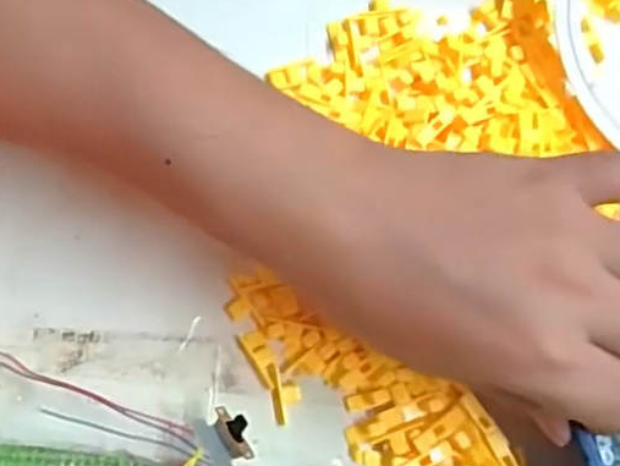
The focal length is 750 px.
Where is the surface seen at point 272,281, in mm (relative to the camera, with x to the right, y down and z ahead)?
(-19, 21, 343)

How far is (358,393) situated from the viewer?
34.1cm

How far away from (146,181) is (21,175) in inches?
4.26

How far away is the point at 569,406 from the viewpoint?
0.26 metres

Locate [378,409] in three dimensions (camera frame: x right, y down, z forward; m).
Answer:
(0.026, 0.073, 0.340)

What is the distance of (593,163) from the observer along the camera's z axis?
0.28 m

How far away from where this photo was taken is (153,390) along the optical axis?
1.082 ft

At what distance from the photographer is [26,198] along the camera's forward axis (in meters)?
0.34

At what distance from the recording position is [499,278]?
257 millimetres

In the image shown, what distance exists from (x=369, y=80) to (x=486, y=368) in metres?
0.16

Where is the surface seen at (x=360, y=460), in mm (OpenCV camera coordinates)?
(18, 94, 338)

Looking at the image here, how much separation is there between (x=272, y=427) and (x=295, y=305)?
2.07 inches

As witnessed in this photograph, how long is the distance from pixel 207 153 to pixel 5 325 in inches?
5.56

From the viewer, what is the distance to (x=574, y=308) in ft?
0.85

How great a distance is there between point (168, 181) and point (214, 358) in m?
0.10

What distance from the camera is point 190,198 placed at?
0.27 metres

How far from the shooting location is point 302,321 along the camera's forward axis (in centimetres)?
34.1

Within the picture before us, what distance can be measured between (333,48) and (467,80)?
0.218 ft
